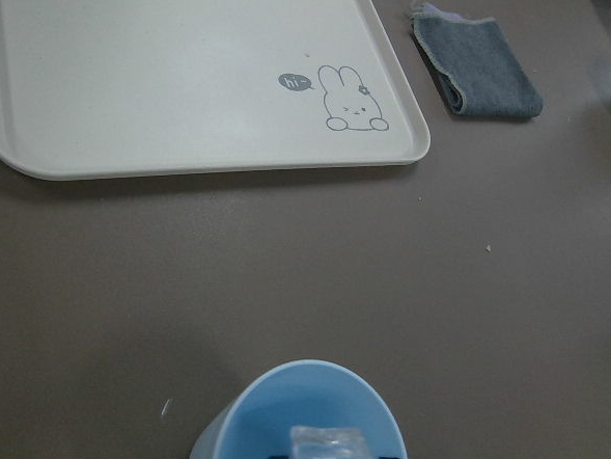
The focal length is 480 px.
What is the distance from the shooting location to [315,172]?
1.108 ft

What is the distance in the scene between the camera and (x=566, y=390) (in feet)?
1.160

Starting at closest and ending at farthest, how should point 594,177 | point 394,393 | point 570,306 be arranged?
point 394,393
point 570,306
point 594,177

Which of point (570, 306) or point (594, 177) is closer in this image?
point (570, 306)

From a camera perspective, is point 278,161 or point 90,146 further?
point 278,161

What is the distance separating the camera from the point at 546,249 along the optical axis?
413 millimetres

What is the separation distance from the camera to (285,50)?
1.229 feet

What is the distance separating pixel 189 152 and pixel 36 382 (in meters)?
0.151

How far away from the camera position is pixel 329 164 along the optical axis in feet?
1.100

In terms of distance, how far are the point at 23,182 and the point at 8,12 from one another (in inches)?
4.51

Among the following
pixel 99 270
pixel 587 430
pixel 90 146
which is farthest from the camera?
pixel 587 430

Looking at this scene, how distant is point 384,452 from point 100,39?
0.939 ft

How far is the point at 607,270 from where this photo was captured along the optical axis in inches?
17.28

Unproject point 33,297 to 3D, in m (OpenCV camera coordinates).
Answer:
(-0.129, 0.032, 0.227)

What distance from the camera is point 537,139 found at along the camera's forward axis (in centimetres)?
48.2

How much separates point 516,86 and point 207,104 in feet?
1.081

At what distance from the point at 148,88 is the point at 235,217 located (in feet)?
0.328

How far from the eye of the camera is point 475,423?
0.307 m

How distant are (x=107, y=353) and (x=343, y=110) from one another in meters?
0.243

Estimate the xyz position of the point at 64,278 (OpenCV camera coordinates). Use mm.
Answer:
(-119, 24, 237)

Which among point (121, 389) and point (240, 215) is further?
point (240, 215)

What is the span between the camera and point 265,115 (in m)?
0.337

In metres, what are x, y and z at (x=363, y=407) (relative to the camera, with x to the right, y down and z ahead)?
(0.023, 0.071, 0.193)
